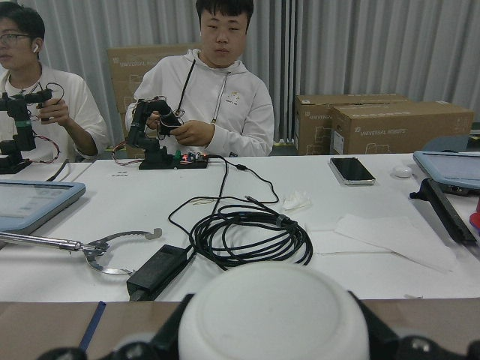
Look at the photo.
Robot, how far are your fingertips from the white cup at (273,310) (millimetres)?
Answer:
49 mm
